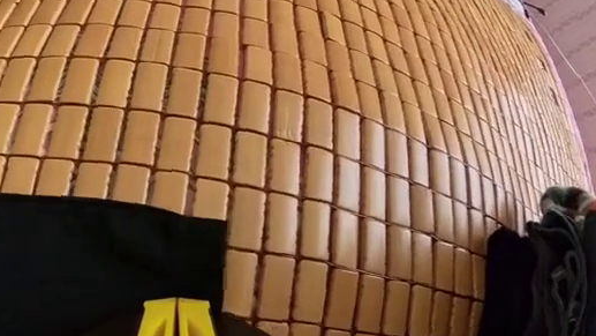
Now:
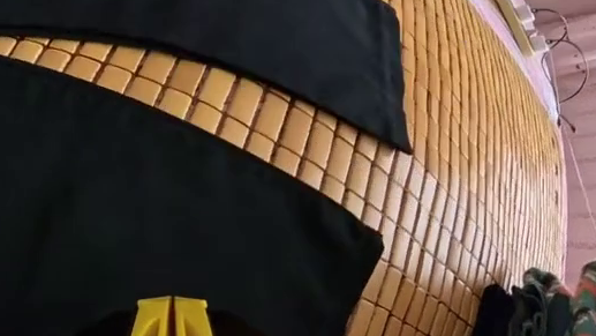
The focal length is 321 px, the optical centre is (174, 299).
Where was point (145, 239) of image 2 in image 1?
out of view
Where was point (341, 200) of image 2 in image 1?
[187, 201]
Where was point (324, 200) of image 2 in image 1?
[149, 213]
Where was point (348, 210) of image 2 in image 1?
[201, 211]
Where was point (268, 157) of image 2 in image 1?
[66, 189]
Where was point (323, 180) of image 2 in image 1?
[150, 186]
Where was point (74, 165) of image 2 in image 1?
out of view
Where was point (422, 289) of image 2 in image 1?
[374, 277]
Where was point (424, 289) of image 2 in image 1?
[379, 275]
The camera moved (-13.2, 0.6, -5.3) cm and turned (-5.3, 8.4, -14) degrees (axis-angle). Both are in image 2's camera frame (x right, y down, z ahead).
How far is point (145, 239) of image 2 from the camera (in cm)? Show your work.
Match in image 1: out of view, so can't triangulate
Estimated depth ~ 19.4 cm
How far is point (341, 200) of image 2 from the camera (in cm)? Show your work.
Match in image 1: (187, 201)
Lens distortion: too large to triangulate
Estimated depth ~ 22.3 cm
